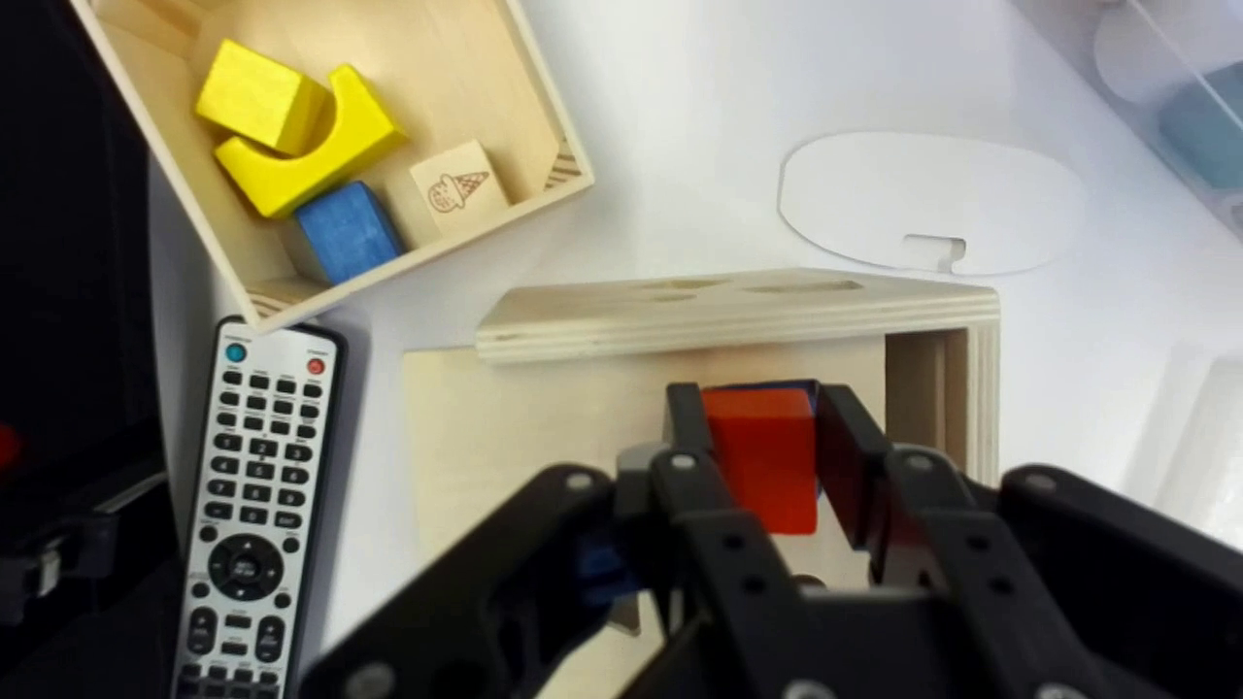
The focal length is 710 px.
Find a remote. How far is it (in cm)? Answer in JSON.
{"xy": [278, 370], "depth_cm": 28.9}
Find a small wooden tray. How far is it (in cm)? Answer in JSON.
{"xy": [442, 51], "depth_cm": 29.1}
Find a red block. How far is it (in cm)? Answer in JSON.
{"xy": [761, 420], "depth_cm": 16.2}
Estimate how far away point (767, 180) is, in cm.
31.5
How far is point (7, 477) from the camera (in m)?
0.321
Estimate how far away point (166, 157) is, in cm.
23.7
